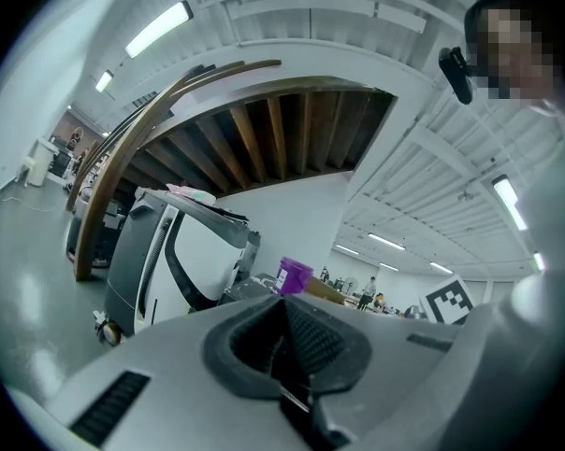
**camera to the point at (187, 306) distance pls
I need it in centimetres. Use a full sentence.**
The point at (187, 306) is at a depth of 50.7 cm.

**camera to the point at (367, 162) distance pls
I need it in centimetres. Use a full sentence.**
The point at (367, 162) is at a depth of 151.5 cm.

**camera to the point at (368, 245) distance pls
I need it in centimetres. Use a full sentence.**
The point at (368, 245) is at a depth of 426.1 cm.

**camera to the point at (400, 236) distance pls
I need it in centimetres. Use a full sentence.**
The point at (400, 236) is at a depth of 327.8 cm.

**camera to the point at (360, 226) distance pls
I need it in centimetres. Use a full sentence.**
The point at (360, 226) is at a depth of 387.2 cm.

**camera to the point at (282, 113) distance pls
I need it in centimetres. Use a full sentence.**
The point at (282, 113) is at a depth of 105.8 cm.

